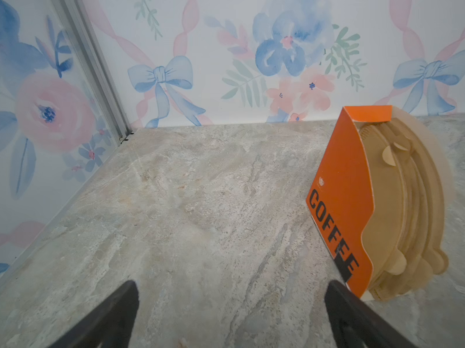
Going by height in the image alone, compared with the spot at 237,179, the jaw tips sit lower.
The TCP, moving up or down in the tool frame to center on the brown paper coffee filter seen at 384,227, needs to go 0.9 inches down.
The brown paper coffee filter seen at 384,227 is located 6.0 inches from the end effector's fingertips.
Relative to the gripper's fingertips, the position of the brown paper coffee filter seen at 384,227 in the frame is higher.
